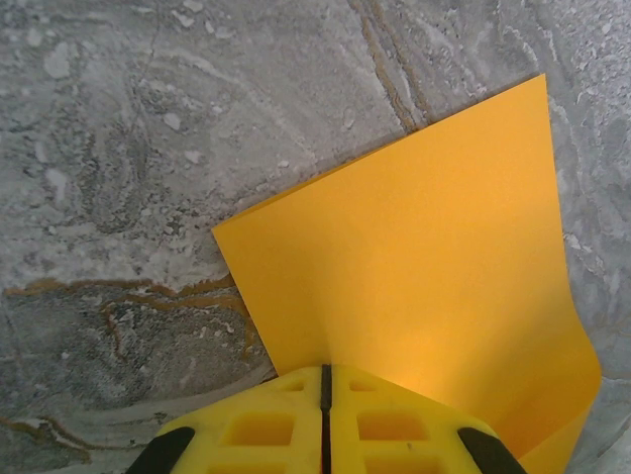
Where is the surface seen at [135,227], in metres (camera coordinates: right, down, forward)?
(-0.032, -0.002, 0.071)

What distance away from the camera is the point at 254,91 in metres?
0.07

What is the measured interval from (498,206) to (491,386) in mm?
57

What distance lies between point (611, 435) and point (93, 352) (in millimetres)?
192

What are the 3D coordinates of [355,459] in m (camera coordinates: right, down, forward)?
(0.006, 0.032, 0.056)

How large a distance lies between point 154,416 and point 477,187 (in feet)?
0.30

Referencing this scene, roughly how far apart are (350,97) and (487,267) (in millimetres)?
61

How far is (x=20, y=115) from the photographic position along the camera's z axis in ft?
0.20

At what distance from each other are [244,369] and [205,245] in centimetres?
2.9

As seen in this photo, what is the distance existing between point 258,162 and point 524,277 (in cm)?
8.8

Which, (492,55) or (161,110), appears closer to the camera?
(161,110)

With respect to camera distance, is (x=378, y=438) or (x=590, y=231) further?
(x=590, y=231)

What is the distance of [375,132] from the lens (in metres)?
0.09

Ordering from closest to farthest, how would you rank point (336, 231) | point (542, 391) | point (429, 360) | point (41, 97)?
1. point (41, 97)
2. point (336, 231)
3. point (429, 360)
4. point (542, 391)

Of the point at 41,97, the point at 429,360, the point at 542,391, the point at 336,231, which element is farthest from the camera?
the point at 542,391

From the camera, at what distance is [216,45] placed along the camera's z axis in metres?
0.07

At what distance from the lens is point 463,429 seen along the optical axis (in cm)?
6.3

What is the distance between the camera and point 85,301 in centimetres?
7.0

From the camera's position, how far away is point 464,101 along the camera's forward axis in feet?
0.31

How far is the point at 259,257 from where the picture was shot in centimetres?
8.1

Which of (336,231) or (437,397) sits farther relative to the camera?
(437,397)

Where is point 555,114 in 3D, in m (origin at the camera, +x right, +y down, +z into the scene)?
(0.068, -0.034, 0.110)

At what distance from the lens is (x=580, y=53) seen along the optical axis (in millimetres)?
109
